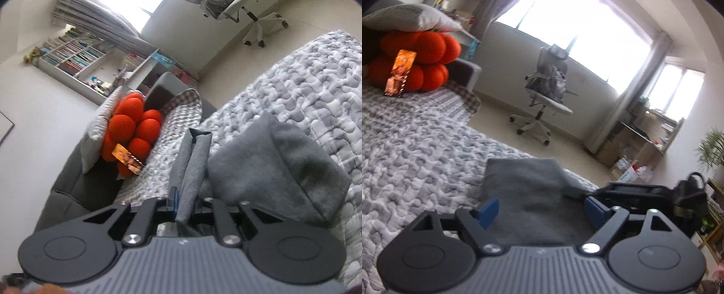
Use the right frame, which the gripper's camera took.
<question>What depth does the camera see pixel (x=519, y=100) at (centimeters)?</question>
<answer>about 230.8cm</answer>
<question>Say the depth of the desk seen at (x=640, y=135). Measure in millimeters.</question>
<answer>about 1995mm</answer>
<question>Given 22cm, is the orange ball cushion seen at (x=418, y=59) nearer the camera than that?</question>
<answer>no</answer>
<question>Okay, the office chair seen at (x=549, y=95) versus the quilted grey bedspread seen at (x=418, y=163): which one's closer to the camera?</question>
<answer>the quilted grey bedspread</answer>
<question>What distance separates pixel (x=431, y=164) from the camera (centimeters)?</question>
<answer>about 24.5cm</answer>
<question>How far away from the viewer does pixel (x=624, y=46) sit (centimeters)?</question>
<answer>about 208.2cm</answer>
